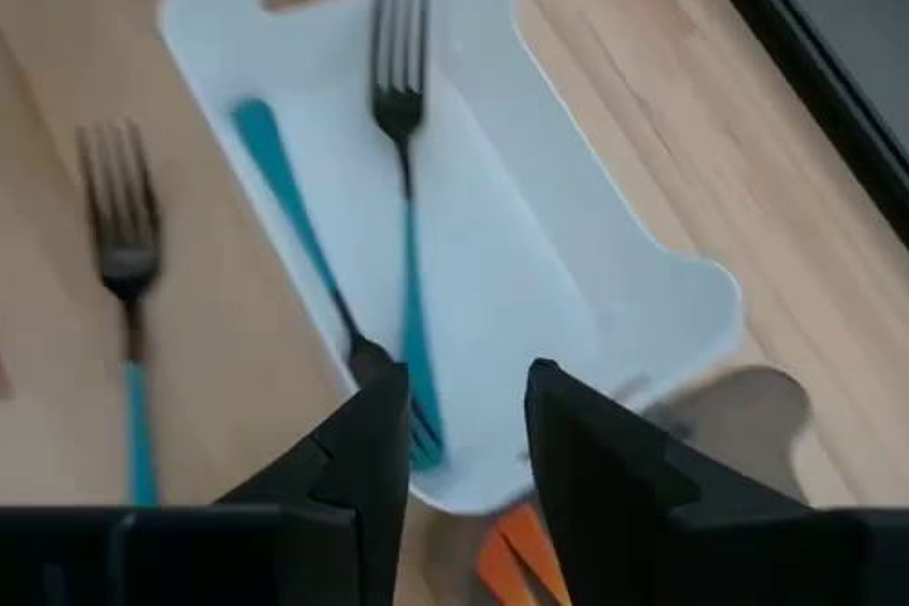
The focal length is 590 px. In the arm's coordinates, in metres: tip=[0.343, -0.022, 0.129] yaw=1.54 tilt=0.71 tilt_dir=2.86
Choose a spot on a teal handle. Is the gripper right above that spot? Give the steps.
Teal handle: pixel (142, 472)
Where the gripper would land: (372, 436)
Gap right in the picture ~ -0.087 m
Gap up in the picture ~ -0.015 m
Picture right, in the arm's axes = (cos(yaw), sin(yaw)) = (cos(1.54), sin(1.54)) = (0.031, 1.000)
Picture up, in the arm's axes = (-sin(yaw), cos(yaw)) = (-1.000, 0.031)
Move = gap right * picture right + gap up * picture up = -0.087 * (0.031, 1.000) + (-0.015) * (-1.000, 0.031) = (0.012, -0.087) m
Target = tip + move = (0.343, -0.022) + (0.012, -0.087) = (0.355, -0.109) m
Length of the move = sqrt(0.012**2 + (-0.087)**2) = 0.088 m
Lined up (within 0.02 m)? 0.088 >= 0.02, so no
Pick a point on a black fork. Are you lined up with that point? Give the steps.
Black fork: pixel (109, 146)
Where the gripper would land: (372, 436)
Gap right in the picture ~ -0.118 m
Gap up in the picture ~ 0.118 m
Picture right, in the arm's axes = (cos(yaw), sin(yaw)) = (cos(1.54), sin(1.54)) = (0.031, 1.000)
Picture up, in the arm's axes = (-sin(yaw), cos(yaw)) = (-1.000, 0.031)
Move = gap right * picture right + gap up * picture up = -0.118 * (0.031, 1.000) + 0.118 * (-1.000, 0.031) = (-0.122, -0.114) m
Target = tip + move = (0.343, -0.022) + (-0.122, -0.114) = (0.221, -0.136) m
Length of the move = sqrt((-0.122)**2 + (-0.114)**2) = 0.167 m
Lined up (within 0.02 m)? 0.167 >= 0.02, so no
